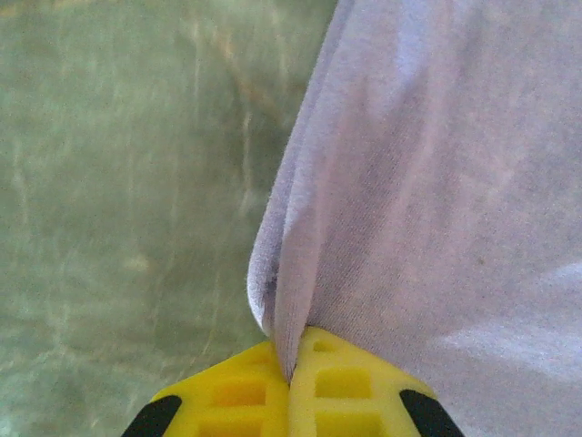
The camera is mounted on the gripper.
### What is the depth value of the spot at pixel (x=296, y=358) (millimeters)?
76

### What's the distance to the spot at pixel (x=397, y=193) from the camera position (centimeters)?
8.4

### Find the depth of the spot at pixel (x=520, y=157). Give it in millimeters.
87

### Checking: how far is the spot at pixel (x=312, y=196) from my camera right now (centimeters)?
8.1

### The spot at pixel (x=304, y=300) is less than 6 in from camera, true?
yes

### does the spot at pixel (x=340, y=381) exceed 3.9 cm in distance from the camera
yes

